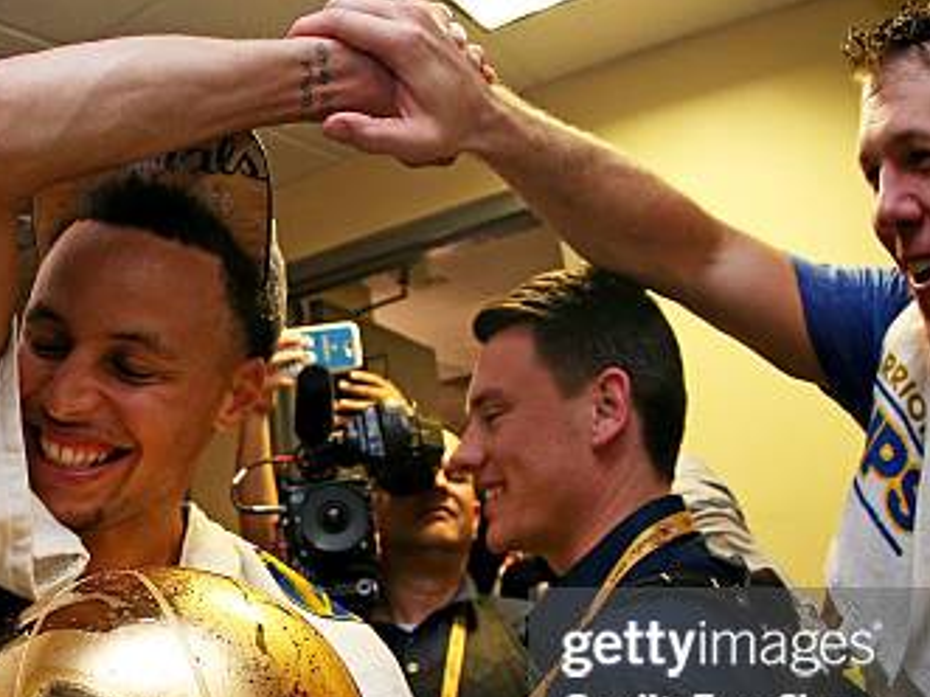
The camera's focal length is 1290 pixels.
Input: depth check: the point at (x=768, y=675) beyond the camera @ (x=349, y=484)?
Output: No
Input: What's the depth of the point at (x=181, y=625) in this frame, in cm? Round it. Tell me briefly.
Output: From the viewpoint of this photo, the point at (x=181, y=625) is 62 cm away.
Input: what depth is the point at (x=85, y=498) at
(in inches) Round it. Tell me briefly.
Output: The camera sees the point at (x=85, y=498) at a depth of 34 in.
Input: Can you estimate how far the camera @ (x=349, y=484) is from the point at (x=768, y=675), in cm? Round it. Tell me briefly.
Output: The point at (x=768, y=675) and the camera @ (x=349, y=484) sit about 50 cm from each other.
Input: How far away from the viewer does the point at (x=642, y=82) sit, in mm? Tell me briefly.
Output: Measured from the camera, the point at (x=642, y=82) is 2186 mm away.
